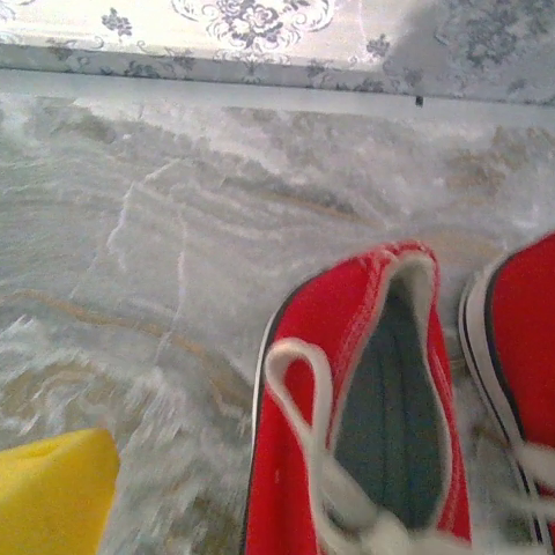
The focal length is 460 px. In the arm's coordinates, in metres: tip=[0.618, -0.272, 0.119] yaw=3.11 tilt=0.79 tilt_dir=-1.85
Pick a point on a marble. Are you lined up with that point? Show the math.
Marble: at (138, 236)
Spot straight below the gripper: (315, 443)
Offset right in the image ≈ -0.063 m
Offset up in the image ≈ 0.078 m
Image right, in the arm's axes = (cos(yaw), sin(yaw)) = (cos(3.11), sin(3.11)) = (-1.000, 0.032)
Image up, in the arm's axes = (-sin(yaw), cos(yaw)) = (-0.032, -1.000)
Move = offset right × image right + offset up × image up = -0.063 × (-1.000, 0.032) + 0.078 × (-0.032, -1.000) = (0.061, -0.080) m
Goal = tip + move = (0.618, -0.272) + (0.061, -0.080) = (0.679, -0.352) m
Length of the move = √(0.061² + (-0.080)²) = 0.101 m
Lined up (within 0.02 m)? 0.101 ≥ 0.02, so no
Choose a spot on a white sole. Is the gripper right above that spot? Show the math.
White sole: at (472, 309)
Spot straight below the gripper: (315, 443)
Offset right in the image ≈ 0.073 m
Offset up in the image ≈ 0.050 m
Image right, in the arm's axes = (cos(yaw), sin(yaw)) = (cos(3.11), sin(3.11)) = (-1.000, 0.032)
Image up, in the arm's axes = (-sin(yaw), cos(yaw)) = (-0.032, -1.000)
Move = offset right × image right + offset up × image up = 0.073 × (-1.000, 0.032) + 0.050 × (-0.032, -1.000) = (-0.075, -0.048) m
Goal = tip + move = (0.618, -0.272) + (-0.075, -0.048) = (0.543, -0.320) m
Length of the move = √((-0.075)² + (-0.048)²) = 0.089 m
Lined up (within 0.02 m)? 0.089 ≥ 0.02, so no
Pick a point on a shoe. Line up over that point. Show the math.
Shoe: at (554, 349)
Spot straight below the gripper: (315, 443)
Offset right in the image ≈ 0.084 m
Offset up in the image ≈ 0.029 m
Image right, in the arm's axes = (cos(yaw), sin(yaw)) = (cos(3.11), sin(3.11)) = (-1.000, 0.032)
Image up, in the arm's axes = (-sin(yaw), cos(yaw)) = (-0.032, -1.000)
Move = offset right × image right + offset up × image up = 0.084 × (-1.000, 0.032) + 0.029 × (-0.032, -1.000) = (-0.085, -0.026) m
Goal = tip + move = (0.618, -0.272) + (-0.085, -0.026) = (0.533, -0.298) m
Length of the move = √((-0.085)² + (-0.026)²) = 0.089 m
Lined up before the move (within 0.02 m)? 0.089 ≥ 0.02, so no
